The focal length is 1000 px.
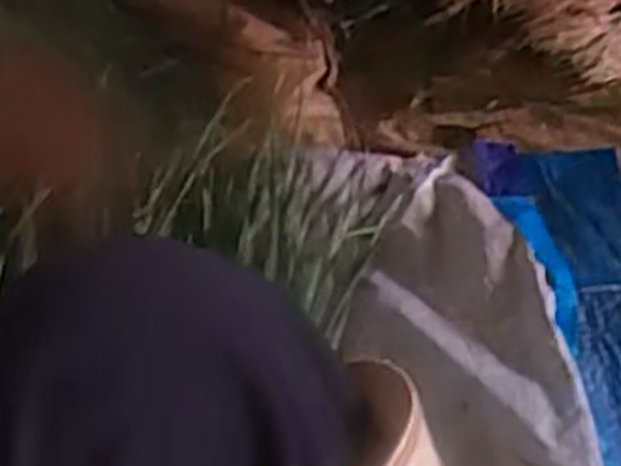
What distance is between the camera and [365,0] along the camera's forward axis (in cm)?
140.8

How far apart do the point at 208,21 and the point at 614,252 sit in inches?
26.20

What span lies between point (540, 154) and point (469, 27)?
257 millimetres

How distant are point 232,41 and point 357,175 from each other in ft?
1.21

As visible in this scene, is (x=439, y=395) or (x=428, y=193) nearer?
(x=439, y=395)

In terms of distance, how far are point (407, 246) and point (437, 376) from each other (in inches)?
7.96

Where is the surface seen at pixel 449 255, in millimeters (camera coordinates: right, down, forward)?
(135, 22, 961)

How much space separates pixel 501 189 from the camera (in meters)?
1.06

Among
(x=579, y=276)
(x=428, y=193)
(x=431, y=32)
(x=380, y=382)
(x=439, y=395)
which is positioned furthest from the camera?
(x=431, y=32)

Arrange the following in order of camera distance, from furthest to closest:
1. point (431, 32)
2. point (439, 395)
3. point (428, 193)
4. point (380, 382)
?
1. point (431, 32)
2. point (428, 193)
3. point (439, 395)
4. point (380, 382)

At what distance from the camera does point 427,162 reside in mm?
1051

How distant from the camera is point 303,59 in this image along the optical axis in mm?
1237

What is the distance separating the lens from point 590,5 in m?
1.16

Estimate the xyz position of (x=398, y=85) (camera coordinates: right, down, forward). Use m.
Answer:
(0.116, -0.194, 1.313)

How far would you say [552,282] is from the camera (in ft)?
2.91

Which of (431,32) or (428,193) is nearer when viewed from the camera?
(428,193)

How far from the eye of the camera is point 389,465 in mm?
433

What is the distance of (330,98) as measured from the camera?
1216mm

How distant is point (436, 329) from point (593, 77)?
457 mm

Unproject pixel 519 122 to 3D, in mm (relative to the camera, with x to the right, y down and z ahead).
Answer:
(240, -127, 1135)

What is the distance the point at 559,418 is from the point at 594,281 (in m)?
0.22

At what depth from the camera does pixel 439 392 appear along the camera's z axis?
80.7 cm

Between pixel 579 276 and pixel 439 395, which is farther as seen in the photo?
pixel 579 276
